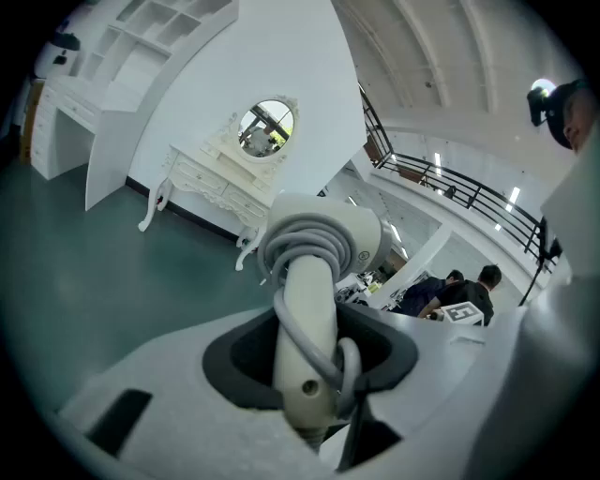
sensor-to-surface at 299,247 distance: 10.9 cm
the surface at 381,233 to the handle at 309,319 depth separation: 4.2 cm
the surface at 225,148 range from camera: 99.4 cm
d_depth(the surface at 218,217, the surface at 235,283): 24.4 cm
distance the surface at 299,247 to the handle at 309,319: 5.2 cm
